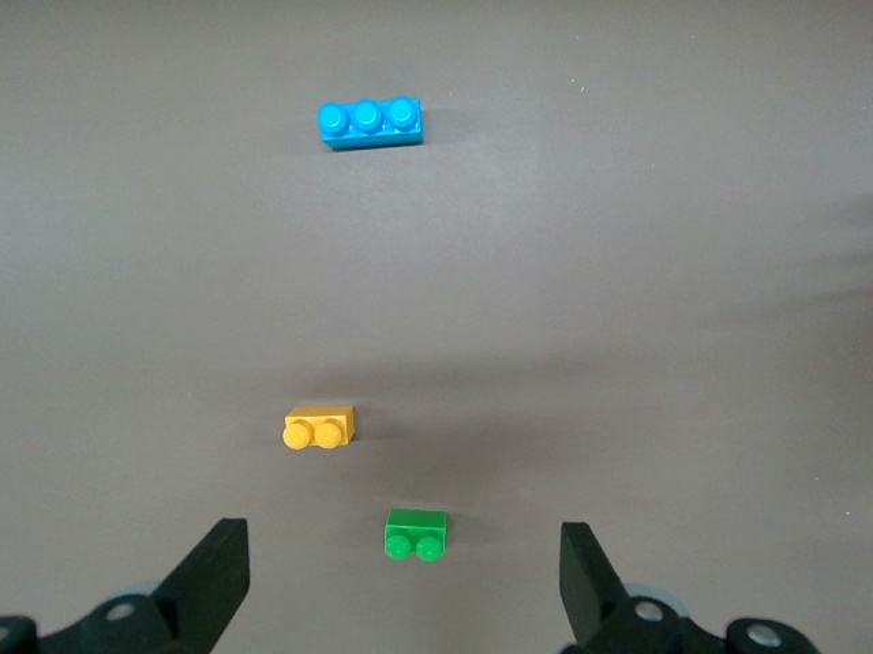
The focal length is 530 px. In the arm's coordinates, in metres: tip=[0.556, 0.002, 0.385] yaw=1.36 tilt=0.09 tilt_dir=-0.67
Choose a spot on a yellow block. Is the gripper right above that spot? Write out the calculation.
Yellow block: pixel (325, 428)
Spot straight below the gripper: (445, 330)
Gap right in the image ≈ -0.117 m
Gap up in the image ≈ -0.087 m
Image right, in the arm's axes = (cos(yaw), sin(yaw)) = (cos(1.36), sin(1.36)) = (0.209, 0.978)
Image up, in the arm's axes = (-sin(yaw), cos(yaw)) = (-0.978, 0.209)
Move = gap right × image right + gap up × image up = -0.117 × (0.209, 0.978) + (-0.087) × (-0.978, 0.209) = (0.061, -0.133) m
Goal = tip + move = (0.556, 0.002) + (0.061, -0.133) = (0.617, -0.131) m
Distance to move = √(0.061² + (-0.133)²) = 0.146 m
Lined up (within 0.02 m)? 0.146 ≥ 0.02, so no
